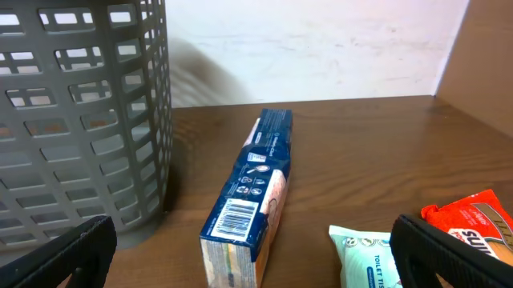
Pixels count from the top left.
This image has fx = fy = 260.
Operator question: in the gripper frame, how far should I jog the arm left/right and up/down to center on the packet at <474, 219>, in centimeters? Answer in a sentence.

The in-plane displacement from the gripper axis to the packet at <474, 219> amounts to 23.0 cm to the right and 11.4 cm down.

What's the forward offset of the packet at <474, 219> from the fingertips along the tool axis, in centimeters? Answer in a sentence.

The gripper's remaining advance to be level with the packet at <474, 219> is 14.2 cm.

